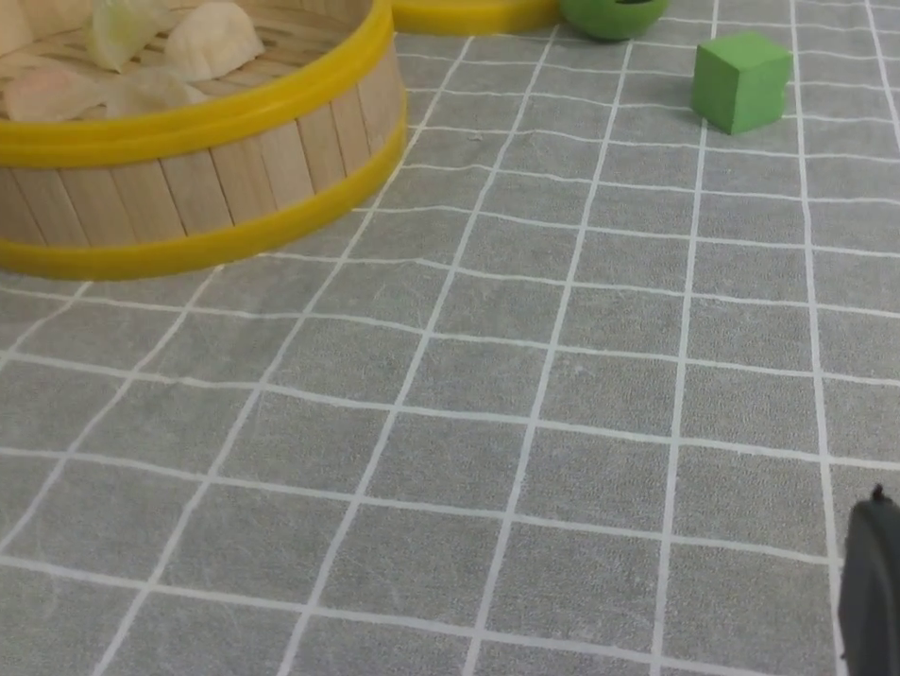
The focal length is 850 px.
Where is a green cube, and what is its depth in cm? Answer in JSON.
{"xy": [745, 64], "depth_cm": 41.5}
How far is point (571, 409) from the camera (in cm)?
29.7
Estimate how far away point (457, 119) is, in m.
0.449
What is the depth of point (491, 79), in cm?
48.1
